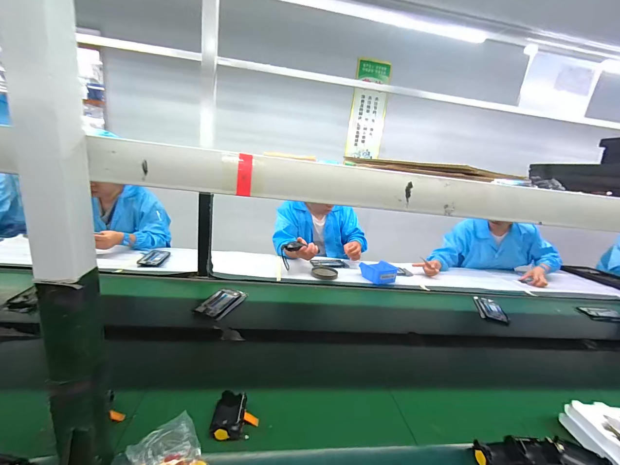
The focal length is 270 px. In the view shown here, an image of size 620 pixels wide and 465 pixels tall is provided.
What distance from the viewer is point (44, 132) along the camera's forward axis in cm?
25.1

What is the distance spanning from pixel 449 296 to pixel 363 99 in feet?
6.042

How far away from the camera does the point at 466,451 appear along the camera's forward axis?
0.456 metres

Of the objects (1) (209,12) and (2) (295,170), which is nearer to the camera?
(2) (295,170)

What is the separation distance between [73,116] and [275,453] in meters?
0.523

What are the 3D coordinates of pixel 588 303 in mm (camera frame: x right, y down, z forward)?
(1212, 309, 1197)

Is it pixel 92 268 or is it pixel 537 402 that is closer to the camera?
pixel 92 268

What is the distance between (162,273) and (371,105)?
2.124m

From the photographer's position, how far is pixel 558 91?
3.543ft

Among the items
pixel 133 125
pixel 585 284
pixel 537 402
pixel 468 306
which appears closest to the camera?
pixel 537 402

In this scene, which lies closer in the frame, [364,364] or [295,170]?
[295,170]

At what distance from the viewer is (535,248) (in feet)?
4.921

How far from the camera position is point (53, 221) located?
0.892 ft

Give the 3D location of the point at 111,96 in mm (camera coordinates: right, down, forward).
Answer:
(-1492, -1023, 2067)

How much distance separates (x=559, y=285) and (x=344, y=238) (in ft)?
3.462

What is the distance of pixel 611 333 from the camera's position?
1191 millimetres

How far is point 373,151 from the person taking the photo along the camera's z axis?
2.524 m

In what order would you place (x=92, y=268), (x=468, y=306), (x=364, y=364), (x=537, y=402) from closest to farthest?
(x=92, y=268) < (x=537, y=402) < (x=364, y=364) < (x=468, y=306)

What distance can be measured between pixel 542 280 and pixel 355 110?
1792 millimetres

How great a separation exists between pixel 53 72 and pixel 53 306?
231mm

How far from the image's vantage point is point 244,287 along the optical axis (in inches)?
38.58

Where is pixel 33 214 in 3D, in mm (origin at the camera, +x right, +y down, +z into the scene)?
(-266, -18, 264)

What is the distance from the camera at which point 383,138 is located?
250.7 centimetres
